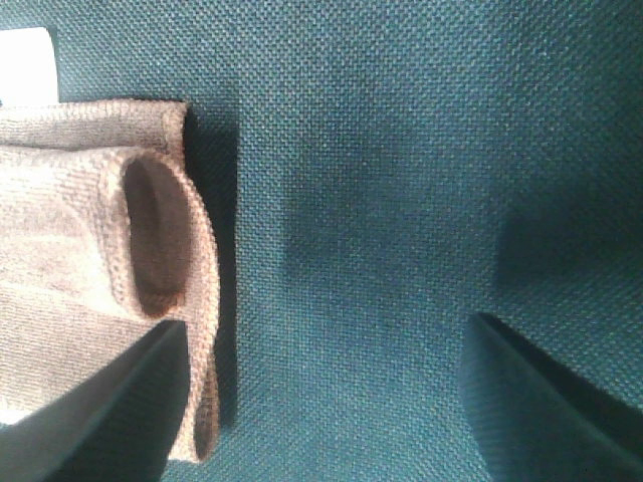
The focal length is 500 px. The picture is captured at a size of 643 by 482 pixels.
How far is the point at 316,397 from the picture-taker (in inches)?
6.51

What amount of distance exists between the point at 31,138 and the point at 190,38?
63mm

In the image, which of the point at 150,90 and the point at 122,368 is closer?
the point at 122,368

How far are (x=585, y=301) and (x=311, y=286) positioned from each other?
0.252 ft

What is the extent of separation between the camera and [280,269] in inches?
6.24

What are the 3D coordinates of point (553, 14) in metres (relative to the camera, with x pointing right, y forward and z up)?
(0.056, 0.123, 0.051)

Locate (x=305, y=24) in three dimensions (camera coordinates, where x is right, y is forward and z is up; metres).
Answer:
(-0.004, 0.140, 0.055)

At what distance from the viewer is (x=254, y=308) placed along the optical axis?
0.164m

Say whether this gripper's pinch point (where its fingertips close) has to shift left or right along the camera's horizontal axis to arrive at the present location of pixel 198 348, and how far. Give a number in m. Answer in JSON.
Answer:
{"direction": "left", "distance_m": 0.038}

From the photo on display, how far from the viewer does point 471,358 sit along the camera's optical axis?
0.113 metres

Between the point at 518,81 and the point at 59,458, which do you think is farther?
the point at 518,81

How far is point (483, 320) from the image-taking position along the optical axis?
0.112 m

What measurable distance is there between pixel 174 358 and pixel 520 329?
0.095 metres

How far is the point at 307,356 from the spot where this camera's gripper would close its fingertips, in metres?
0.045

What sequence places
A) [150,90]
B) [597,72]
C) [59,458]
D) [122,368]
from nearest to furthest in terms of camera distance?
[59,458] < [122,368] < [597,72] < [150,90]

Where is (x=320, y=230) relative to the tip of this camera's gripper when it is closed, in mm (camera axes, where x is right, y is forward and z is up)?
(0, 32, 29)

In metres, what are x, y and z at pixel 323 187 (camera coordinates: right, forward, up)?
(0.000, 0.149, 0.011)

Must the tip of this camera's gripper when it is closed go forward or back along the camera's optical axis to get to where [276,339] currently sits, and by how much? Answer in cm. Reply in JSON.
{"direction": "forward", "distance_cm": 4.4}

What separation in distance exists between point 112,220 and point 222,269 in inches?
1.67

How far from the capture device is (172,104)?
151 mm

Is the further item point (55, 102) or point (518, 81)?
point (55, 102)

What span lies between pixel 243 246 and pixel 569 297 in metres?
0.096

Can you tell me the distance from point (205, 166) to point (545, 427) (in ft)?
0.381

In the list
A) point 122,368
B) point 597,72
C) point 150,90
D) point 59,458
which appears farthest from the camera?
point 150,90

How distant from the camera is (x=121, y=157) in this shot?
0.426ft

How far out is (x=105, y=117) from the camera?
155 millimetres

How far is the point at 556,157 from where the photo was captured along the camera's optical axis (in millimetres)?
130
